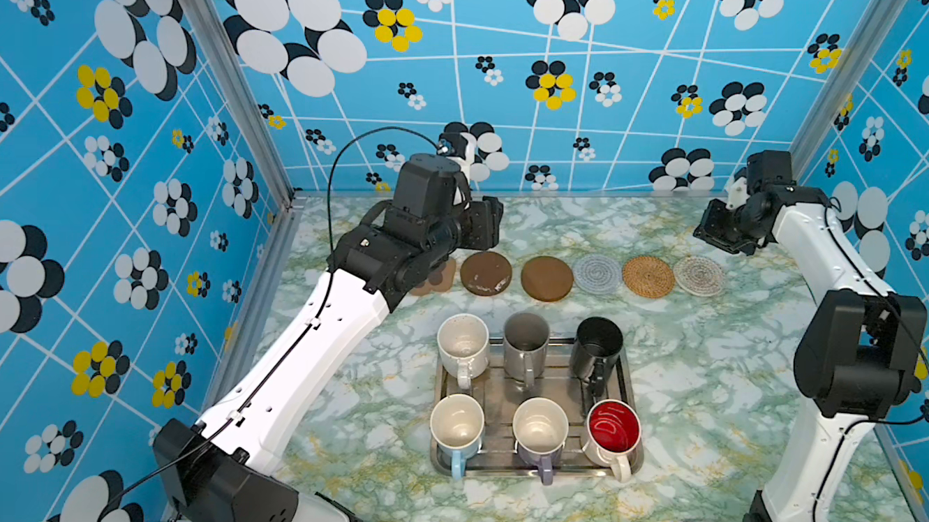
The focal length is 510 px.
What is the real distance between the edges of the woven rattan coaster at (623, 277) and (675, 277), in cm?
10.6
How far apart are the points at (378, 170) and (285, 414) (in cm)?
85.8
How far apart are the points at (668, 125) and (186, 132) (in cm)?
95.0
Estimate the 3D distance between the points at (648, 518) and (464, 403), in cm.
33.3
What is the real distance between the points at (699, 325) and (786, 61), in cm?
54.3
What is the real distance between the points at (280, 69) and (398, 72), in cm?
23.1
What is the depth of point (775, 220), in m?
0.700
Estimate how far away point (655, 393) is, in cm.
92.0
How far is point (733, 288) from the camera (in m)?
1.057
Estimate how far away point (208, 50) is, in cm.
93.8
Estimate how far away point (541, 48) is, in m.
0.976
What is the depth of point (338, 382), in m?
0.935
